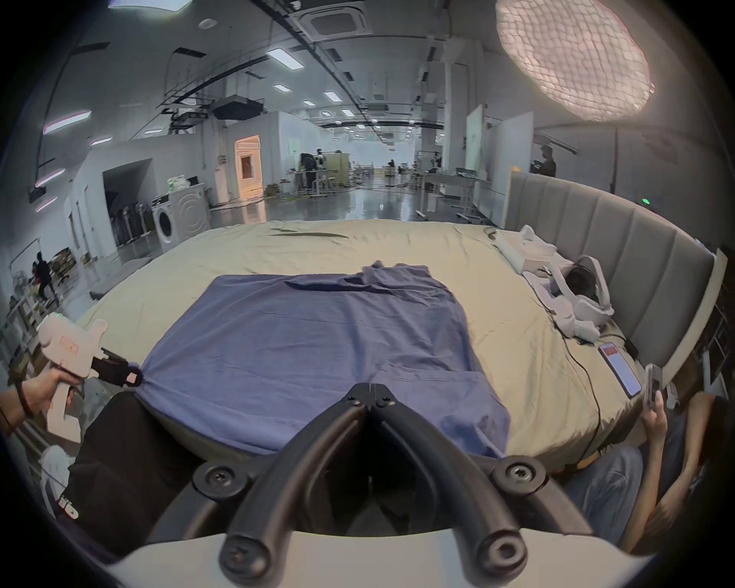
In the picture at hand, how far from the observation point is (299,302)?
1.538 ft

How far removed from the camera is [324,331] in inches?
15.62

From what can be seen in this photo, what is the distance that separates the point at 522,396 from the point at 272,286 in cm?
57.0

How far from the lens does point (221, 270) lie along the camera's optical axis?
633mm

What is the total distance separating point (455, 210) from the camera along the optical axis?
3.999 metres

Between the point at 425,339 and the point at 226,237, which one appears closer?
the point at 425,339

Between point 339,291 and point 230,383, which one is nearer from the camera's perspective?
point 230,383

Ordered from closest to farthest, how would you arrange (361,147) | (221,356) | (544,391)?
1. (544,391)
2. (221,356)
3. (361,147)

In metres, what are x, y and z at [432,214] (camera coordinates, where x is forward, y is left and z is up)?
(3.486, -1.123, 1.366)

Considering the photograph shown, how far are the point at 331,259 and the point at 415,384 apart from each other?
0.492 metres

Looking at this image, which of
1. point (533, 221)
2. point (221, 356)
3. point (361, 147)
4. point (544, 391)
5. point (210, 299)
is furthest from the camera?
point (361, 147)

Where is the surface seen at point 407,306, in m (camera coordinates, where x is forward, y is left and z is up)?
(0.463, -0.086, -0.027)

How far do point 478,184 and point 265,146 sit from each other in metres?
6.397

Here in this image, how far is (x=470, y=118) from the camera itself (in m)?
3.079

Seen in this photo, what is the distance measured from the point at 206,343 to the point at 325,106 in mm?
8089

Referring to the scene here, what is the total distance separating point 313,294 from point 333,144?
7449 millimetres

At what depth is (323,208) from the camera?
4129 mm

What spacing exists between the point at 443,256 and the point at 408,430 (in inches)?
28.13

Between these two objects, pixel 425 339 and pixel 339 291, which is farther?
pixel 339 291

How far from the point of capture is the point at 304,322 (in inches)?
16.35

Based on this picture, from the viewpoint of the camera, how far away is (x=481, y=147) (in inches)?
115.46

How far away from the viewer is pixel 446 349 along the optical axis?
13.76 inches

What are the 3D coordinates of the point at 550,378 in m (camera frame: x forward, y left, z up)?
(0.278, -0.326, -0.150)
